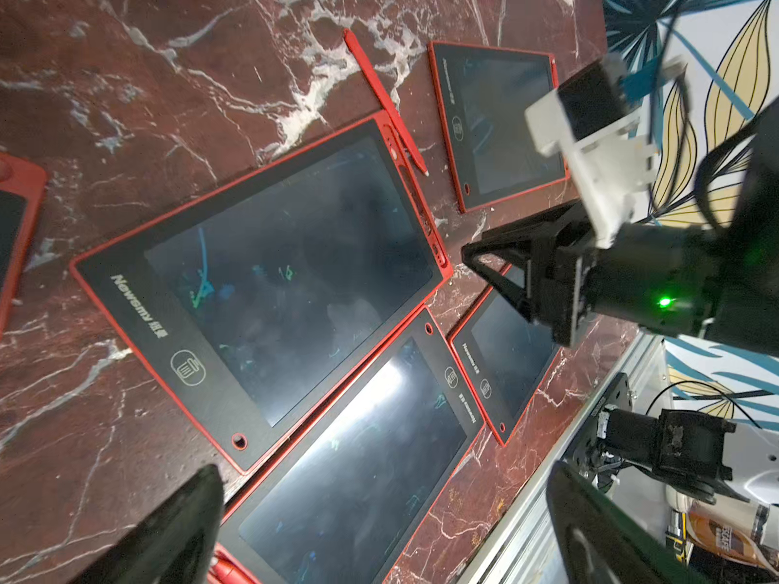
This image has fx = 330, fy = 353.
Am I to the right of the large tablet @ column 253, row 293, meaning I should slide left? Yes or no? Yes.
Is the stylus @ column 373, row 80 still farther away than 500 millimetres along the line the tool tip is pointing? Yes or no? No.
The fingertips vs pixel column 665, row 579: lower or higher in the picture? Higher.
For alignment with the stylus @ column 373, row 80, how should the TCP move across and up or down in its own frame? 0.8 centimetres left and 11.0 centimetres up.
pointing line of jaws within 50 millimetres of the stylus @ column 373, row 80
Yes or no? No.
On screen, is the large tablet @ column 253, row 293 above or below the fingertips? Above.
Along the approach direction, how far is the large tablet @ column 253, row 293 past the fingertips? 11.9 centimetres.
